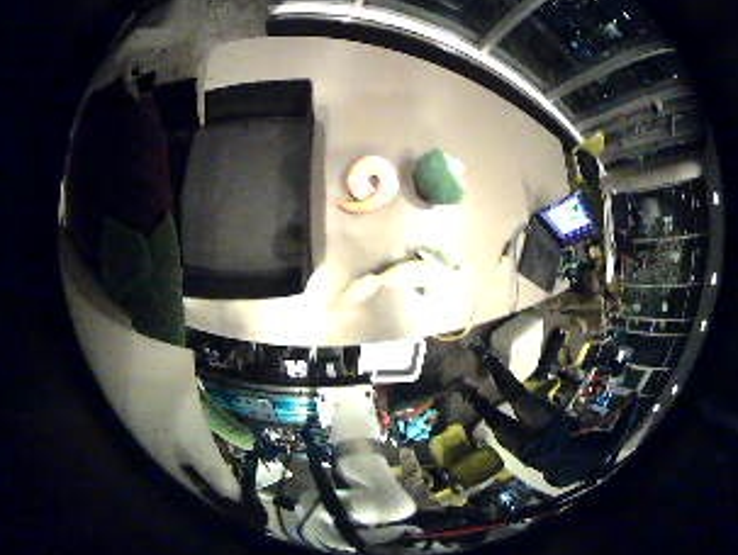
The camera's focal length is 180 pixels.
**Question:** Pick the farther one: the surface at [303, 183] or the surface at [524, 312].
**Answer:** The surface at [524, 312], I'd say.

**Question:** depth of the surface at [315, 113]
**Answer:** The depth is 33.6 cm.

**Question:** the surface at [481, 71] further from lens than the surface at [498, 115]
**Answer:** Yes

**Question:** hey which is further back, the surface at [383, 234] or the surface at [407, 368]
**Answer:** I'd go with the surface at [407, 368].

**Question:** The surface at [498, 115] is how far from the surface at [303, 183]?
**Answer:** Best guess: 78.3 cm.

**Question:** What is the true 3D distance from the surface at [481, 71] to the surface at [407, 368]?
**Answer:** It's about 280.8 cm.

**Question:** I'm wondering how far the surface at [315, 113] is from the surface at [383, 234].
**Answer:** 36.7 cm or so.

